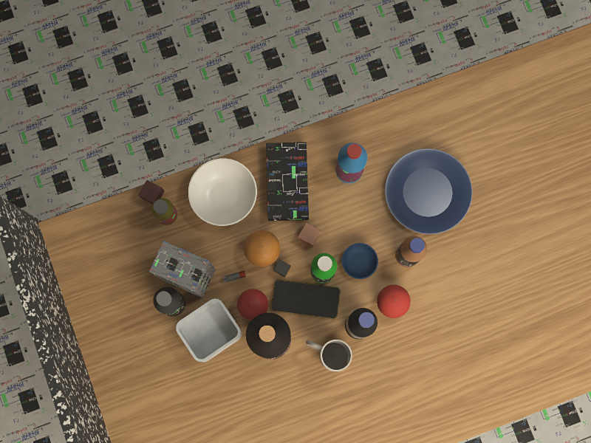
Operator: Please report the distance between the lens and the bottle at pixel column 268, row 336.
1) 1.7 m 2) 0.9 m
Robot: 1
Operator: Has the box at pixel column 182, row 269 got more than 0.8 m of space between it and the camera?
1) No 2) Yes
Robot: 2
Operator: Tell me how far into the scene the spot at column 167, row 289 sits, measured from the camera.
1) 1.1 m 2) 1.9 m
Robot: 2
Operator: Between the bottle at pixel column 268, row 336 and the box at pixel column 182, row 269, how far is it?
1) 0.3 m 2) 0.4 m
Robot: 1
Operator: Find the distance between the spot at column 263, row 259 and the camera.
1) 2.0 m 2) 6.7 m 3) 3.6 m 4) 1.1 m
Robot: 1
